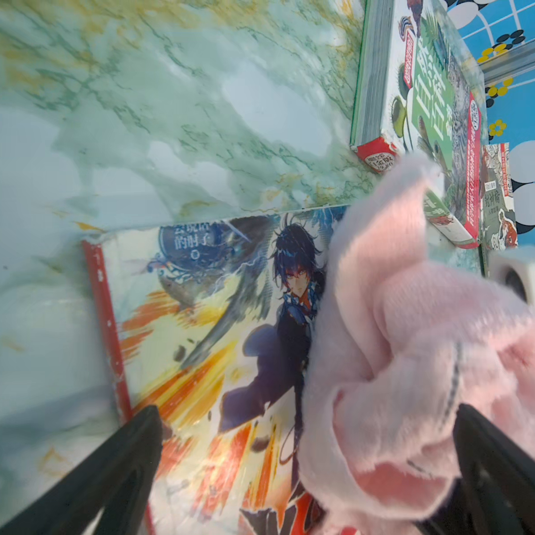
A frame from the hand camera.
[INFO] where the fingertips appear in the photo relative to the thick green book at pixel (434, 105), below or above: below
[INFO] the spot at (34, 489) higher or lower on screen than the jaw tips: lower
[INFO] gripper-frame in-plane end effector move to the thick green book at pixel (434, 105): right: 12.6 cm and up: 7.5 cm
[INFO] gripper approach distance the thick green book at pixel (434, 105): 25.0 cm
